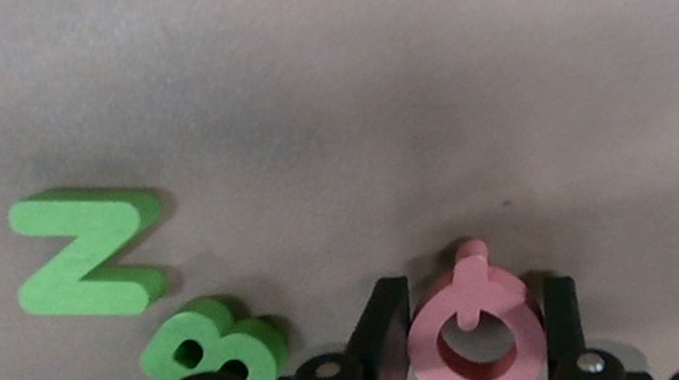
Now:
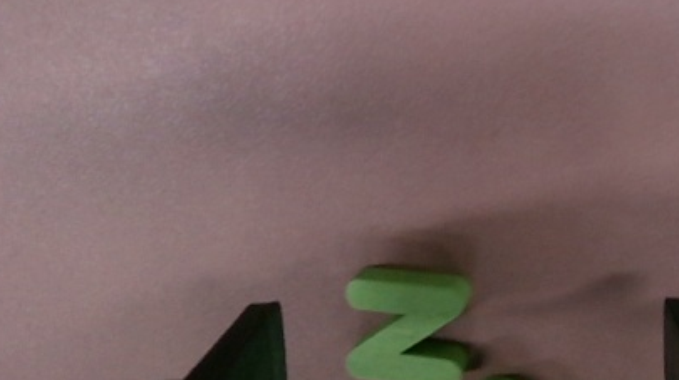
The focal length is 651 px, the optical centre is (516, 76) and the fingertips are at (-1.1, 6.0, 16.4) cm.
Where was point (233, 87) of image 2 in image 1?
out of view
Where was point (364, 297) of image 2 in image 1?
[29, 219]
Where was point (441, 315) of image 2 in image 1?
[117, 233]
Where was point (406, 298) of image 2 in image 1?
[76, 218]
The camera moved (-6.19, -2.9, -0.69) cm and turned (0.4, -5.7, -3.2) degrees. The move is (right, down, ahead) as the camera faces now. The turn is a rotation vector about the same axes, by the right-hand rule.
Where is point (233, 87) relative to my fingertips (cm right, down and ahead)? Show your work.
In image 1: out of view, so can't triangulate
Depth by eye: about 17.4 cm
Right of the camera = (x - centre x) * depth / focal length = (233 - 516) * 17.4 / 651 = -7.6 cm
Down from the camera = (y - centre y) * depth / focal length = (87 - 76) * 17.4 / 651 = 0.3 cm
From the fingertips = (right, down, depth) - fingertips = (-7.6, 0.3, 17.4) - (-1.1, 6.0, 16.4) = (-6.5, -5.7, 1.0) cm
If I closed now, would that point be between the fingertips? no
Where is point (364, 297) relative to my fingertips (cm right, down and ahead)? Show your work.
In image 1: (29, 219)
Lens distortion: small
With the camera's turn undone = (29, 219) rotated by (-0.4, 5.7, 3.2) degrees = (116, 190)
Parallax in x = 116 - 364 = -248 px
Pixels from centre = 116 - 516 = -400 px
Depth = (focal length * move right - pixels from centre * move ahead) / parallax = (651 * (-6.19) - (-400) * (-0.69)) / (-248) = (-4029.69 - 276) / (-248) = -4305.69 / (-248) = 17.4 cm
Right of the camera = (x - centre x) * depth / focal length = (364 - 516) * 17.4 / 651 = -4.1 cm
Down from the camera = (y - centre y) * depth / focal length = (297 - 76) * 17.4 / 651 = 5.9 cm
From the fingertips = (right, down, depth) - fingertips = (-4.1, 5.9, 17.4) - (-1.1, 6.0, 16.4) = (-3.0, -0.1, 1.0) cm
If I closed now, would that point be between the fingertips? maybe
